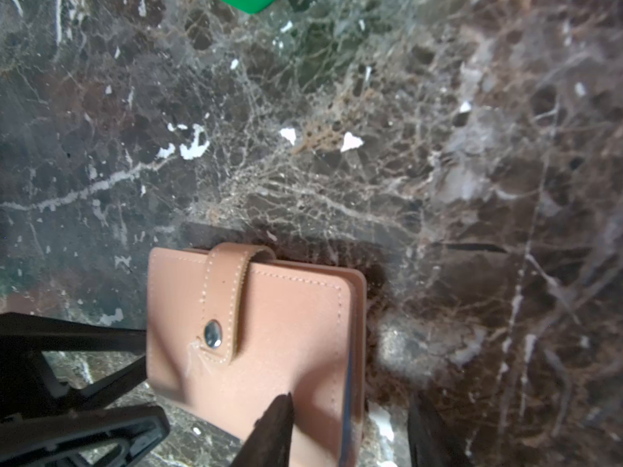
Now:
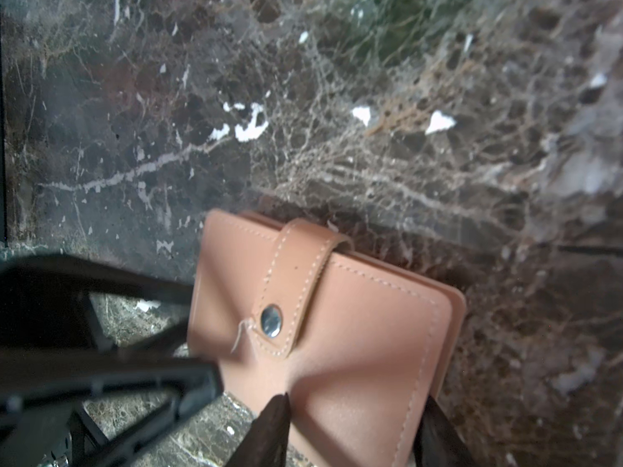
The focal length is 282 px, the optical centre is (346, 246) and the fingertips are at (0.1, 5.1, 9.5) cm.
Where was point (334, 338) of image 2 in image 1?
[267, 336]
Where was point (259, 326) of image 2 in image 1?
[204, 343]
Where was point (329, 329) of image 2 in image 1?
[262, 330]
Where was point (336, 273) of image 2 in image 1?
[259, 280]
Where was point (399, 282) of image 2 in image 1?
[310, 276]
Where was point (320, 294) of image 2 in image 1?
[249, 300]
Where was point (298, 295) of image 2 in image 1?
[229, 304]
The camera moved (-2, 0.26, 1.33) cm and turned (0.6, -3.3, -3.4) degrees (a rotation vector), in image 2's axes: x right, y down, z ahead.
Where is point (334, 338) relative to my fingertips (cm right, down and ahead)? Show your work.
Match in image 1: (267, 336)
Lens distortion: small
Corrected for the turn = (267, 336) rotated by (-0.6, 3.3, 3.4) degrees = (279, 334)
Shift in x = 279 - 334 = -55 px
Pixels from centre = 279 - 346 = -67 px
Depth = (focal length × move right - pixels from centre × move ahead) / shift = (282 × (-2) - (-67) × 1.33) / (-55) = (-564 - (-89.11)) / (-55) = -474.89 / (-55) = 8.6 cm
Right of the camera ≈ -0.4 cm
Down from the camera ≈ 2.6 cm
From the fingertips = (right, down, depth) - fingertips = (-0.4, 2.6, 8.6) - (0.1, 5.1, 9.5) = (-0.5, -2.5, -0.9) cm
If I closed now, would that point be between the fingertips? no
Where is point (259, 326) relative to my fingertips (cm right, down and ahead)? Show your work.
Match in image 1: (204, 343)
Lens distortion: small
Corrected for the turn = (204, 343) rotated by (-0.6, 3.3, 3.4) degrees = (218, 336)
Shift in x = 218 - 259 = -41 px
Pixels from centre = 218 - 346 = -128 px
Depth = (focal length × move right - pixels from centre × move ahead) / shift = (282 × (-2) - (-128) × 1.33) / (-41) = (-564 - (-170.24)) / (-41) = -393.76 / (-41) = 9.6 cm
Right of the camera ≈ -3.0 cm
Down from the camera ≈ 2.5 cm
From the fingertips = (right, down, depth) - fingertips = (-3.0, 2.5, 9.6) - (0.1, 5.1, 9.5) = (-3.1, -2.6, 0.1) cm
If I closed now, would that point be between the fingertips? no
